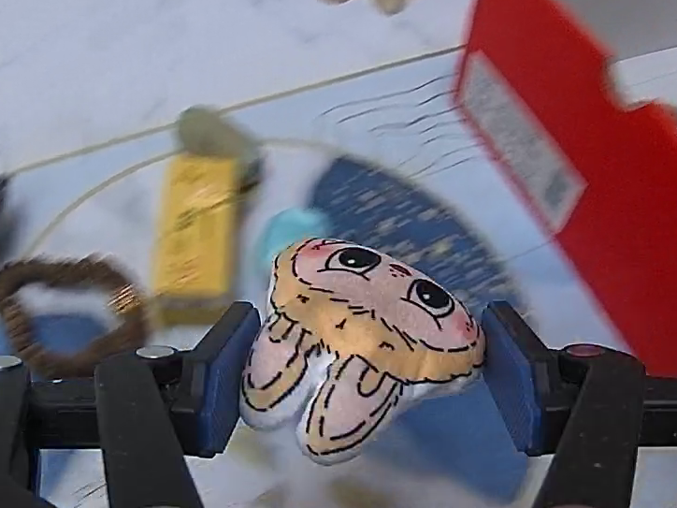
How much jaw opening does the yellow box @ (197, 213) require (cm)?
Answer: about 3.4 cm
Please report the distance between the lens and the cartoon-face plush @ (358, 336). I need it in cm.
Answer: about 12.7 cm
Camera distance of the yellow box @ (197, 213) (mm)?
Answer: about 294 mm
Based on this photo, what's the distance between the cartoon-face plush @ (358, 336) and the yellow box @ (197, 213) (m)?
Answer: about 0.182 m
